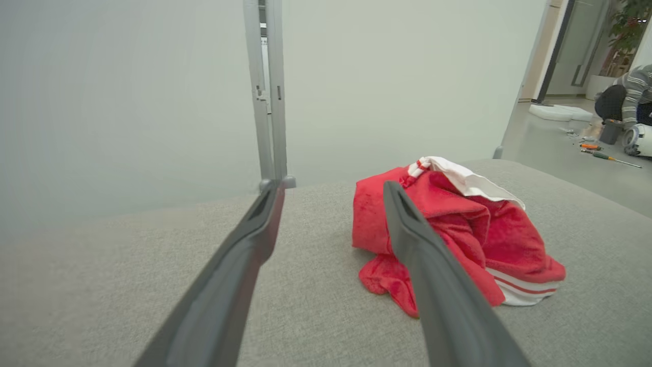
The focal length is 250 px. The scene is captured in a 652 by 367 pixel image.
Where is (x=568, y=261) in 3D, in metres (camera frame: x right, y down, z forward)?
(0.299, 0.106, 0.293)

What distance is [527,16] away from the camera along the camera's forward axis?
83.7 centimetres

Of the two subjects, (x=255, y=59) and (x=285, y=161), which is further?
(x=285, y=161)

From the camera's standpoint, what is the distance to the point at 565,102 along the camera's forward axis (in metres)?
3.407

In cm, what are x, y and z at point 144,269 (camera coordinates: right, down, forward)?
(-19.7, 10.2, 26.6)

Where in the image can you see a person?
[632, 91]

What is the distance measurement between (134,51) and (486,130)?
116.8 centimetres

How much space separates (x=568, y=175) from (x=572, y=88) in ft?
10.770

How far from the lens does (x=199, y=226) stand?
1.107ft

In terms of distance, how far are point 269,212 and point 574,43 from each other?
4.964m

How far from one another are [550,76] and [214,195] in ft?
14.763

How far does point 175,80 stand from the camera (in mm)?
554

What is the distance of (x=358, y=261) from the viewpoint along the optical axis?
28.0 cm

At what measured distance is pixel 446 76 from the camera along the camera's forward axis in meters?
0.820

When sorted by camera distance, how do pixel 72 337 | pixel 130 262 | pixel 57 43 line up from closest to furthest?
1. pixel 72 337
2. pixel 130 262
3. pixel 57 43

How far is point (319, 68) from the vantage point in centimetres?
66.2

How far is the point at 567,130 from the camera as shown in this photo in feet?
7.491

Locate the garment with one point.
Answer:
(473,230)
